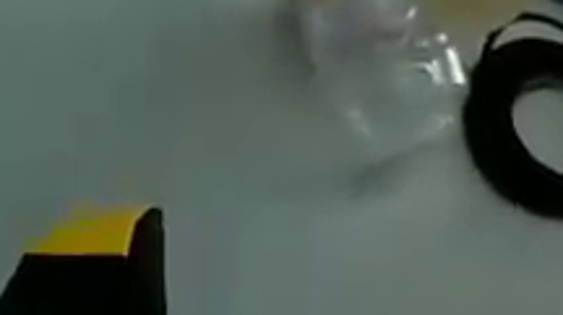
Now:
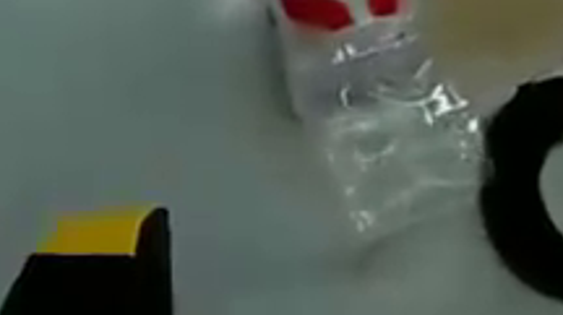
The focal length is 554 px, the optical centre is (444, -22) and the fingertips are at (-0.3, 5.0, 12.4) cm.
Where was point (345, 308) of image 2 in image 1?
[345, 227]
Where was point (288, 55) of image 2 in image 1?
[304, 14]
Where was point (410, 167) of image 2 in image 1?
[408, 102]
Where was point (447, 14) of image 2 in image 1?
out of view
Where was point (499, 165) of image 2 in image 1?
[475, 106]
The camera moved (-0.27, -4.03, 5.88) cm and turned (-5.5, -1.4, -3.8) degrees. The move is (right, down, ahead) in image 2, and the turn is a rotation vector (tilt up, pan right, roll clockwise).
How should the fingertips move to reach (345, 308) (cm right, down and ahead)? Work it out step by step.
Match in image 1: (345, 227)
Lens distortion: too large to triangulate
Depth ≈ 17.2 cm
Right of the camera ≈ -3.6 cm
Down from the camera ≈ 11.9 cm
From the fingertips = (right, down, depth) - fingertips = (-3.6, 11.9, 17.2) - (-0.3, 5.0, 12.4) = (-3.3, 6.9, 4.8) cm
Between the fingers? no
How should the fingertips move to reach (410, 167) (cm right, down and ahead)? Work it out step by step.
Match in image 1: (408, 102)
Lens distortion: small
Corrected for the turn = (408, 102) rotated by (5.5, 1.4, 3.8) degrees = (416, 45)
Shift in y = 45 - 167 = -122 px
Pixels from centre = 45 - (-22) = 67 px
Depth = (focal length * move down - pixels from centre * move ahead) / shift = (554 * (-4.03) - 67 * 5.88) / (-122) = (-2232.62 - 393.96) / (-122) = -2626.58 / (-122) = 21.5 cm
Right of the camera ≈ -1.4 cm
Down from the camera ≈ 7.7 cm
From the fingertips = (right, down, depth) - fingertips = (-1.4, 7.7, 21.5) - (-0.3, 5.0, 12.4) = (-1.1, 2.7, 9.1) cm
Between the fingers? no
